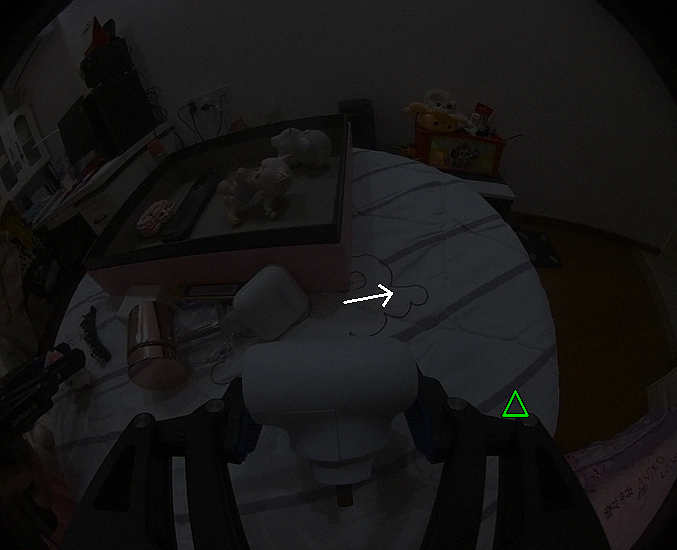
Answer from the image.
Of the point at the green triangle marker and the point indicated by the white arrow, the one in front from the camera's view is the point at the green triangle marker.
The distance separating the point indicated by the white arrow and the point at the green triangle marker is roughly 11 cm.
